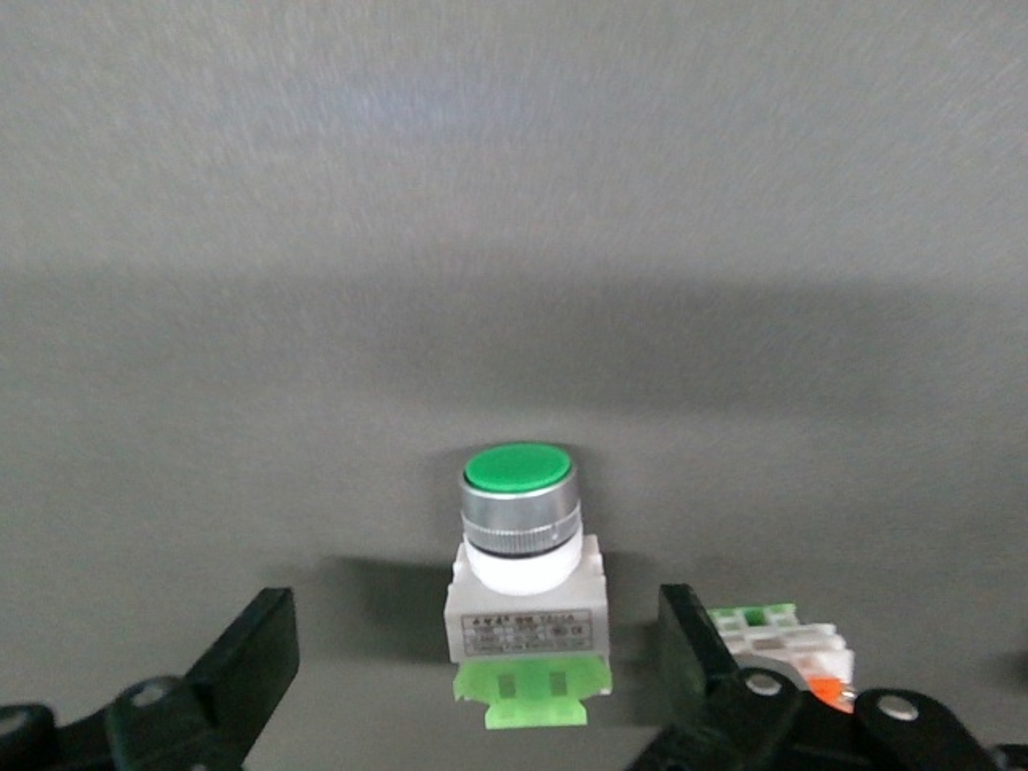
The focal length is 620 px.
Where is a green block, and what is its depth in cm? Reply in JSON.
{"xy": [526, 691], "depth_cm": 14.1}
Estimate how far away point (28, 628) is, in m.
0.177
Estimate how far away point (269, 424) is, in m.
0.156
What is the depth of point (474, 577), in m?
0.142
